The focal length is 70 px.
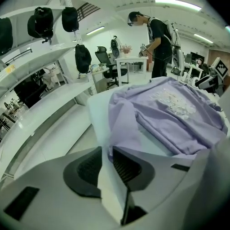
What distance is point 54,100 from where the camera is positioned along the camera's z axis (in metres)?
0.48

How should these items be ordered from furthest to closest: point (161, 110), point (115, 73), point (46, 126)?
point (115, 73) > point (46, 126) > point (161, 110)

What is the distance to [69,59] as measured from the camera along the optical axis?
2.131 feet

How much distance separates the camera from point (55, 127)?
78.6 cm

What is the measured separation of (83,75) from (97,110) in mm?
759

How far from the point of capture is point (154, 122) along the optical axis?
0.18m

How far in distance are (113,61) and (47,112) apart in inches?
149.48

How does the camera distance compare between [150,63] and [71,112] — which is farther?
[150,63]

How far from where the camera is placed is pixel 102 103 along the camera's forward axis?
0.882 feet

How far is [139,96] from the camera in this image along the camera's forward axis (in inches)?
10.62

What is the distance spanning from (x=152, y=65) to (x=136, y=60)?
102.37 inches

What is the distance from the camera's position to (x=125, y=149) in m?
0.10

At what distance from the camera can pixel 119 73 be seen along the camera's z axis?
1.27 metres

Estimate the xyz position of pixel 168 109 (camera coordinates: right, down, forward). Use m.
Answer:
(0.181, -0.017, 0.203)

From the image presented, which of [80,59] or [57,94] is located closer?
[80,59]

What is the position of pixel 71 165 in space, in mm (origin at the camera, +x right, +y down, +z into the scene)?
(-42, 52, 50)

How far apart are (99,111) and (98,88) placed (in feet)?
5.31

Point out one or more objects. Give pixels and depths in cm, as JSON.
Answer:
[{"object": "smooth pale bench cover", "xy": [96, 112], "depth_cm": 23.4}]
